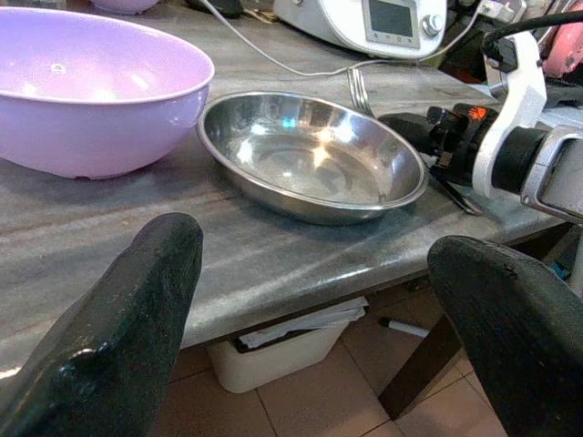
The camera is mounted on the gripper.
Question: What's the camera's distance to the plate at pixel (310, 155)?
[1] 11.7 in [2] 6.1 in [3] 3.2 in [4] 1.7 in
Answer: 1

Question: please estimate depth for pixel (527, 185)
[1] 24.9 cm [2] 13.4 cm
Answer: 1

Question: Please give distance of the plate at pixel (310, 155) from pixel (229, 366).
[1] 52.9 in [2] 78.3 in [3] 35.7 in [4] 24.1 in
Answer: 4

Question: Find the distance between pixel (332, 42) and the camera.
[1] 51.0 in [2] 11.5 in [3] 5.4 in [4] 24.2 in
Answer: 4

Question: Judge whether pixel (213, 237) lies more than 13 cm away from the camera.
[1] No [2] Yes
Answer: 2

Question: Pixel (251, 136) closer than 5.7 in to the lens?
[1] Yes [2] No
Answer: 2

